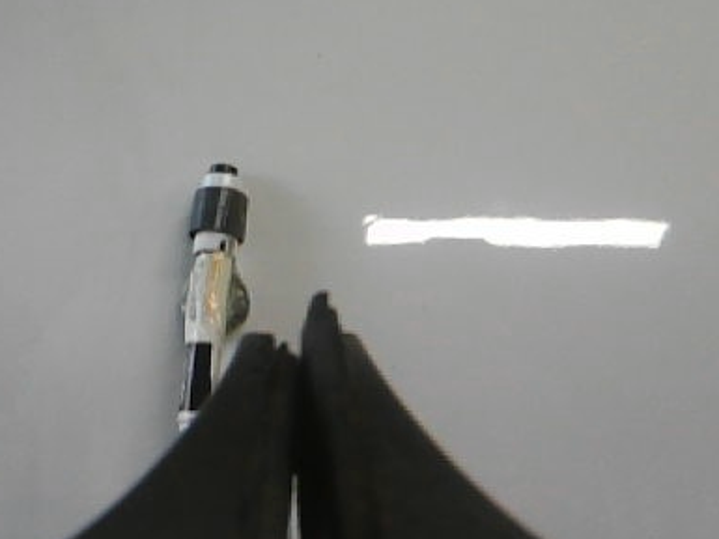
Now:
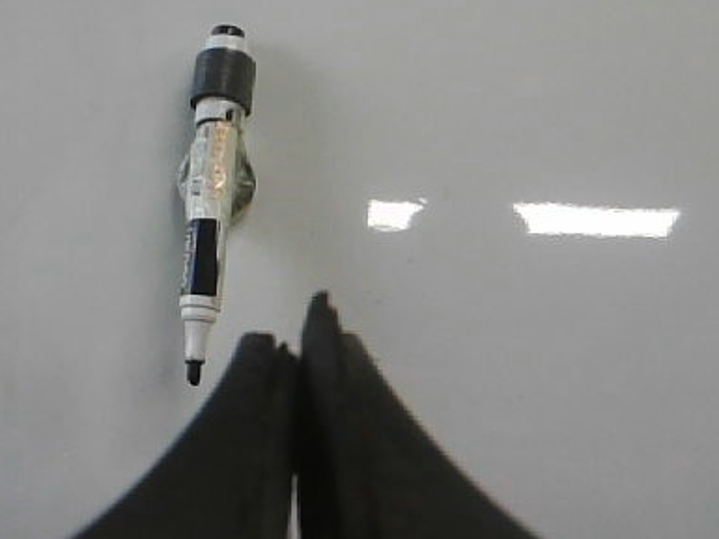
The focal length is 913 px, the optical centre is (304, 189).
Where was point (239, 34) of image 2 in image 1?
[233, 171]
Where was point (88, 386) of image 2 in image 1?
[97, 492]
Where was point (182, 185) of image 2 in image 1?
[181, 307]
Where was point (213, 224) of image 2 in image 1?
[208, 347]
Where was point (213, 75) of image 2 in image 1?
[209, 212]
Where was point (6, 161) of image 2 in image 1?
[23, 285]
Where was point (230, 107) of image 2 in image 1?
[224, 239]
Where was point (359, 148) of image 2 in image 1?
[341, 271]
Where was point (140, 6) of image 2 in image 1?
[144, 142]
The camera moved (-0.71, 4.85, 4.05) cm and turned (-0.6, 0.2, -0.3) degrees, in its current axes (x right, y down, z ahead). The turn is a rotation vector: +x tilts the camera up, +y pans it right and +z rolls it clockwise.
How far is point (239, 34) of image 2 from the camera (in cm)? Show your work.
Same point in image 1: (233, 171)
Lens distortion: small
With the camera's turn undone = (233, 171) rotated by (0.6, -0.2, 0.3) degrees = (230, 161)
Disparity in y = 161 - 34 = 127 px
Pixels from centre = 161 - 189 = -28 px
Depth = (focal length * move down - pixels from centre * move ahead) / disparity = (913 * 4.85 - (-28) * 4.05) / 127 = (4428.05 - (-113.4)) / 127 = 4541.45 / 127 = 35.8 cm
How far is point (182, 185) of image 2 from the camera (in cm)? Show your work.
Same point in image 1: (181, 307)
Lens distortion: small
With the camera's turn undone = (181, 307) rotated by (0.6, -0.2, 0.3) degrees = (177, 297)
Disparity in y = 297 - 185 = 112 px
Pixels from centre = 297 - 189 = 108 px
Depth = (focal length * move down - pixels from centre * move ahead) / disparity = (913 * 4.85 - 108 * 4.05) / 112 = (4428.05 - 437.4) / 112 = 3990.65 / 112 = 35.6 cm
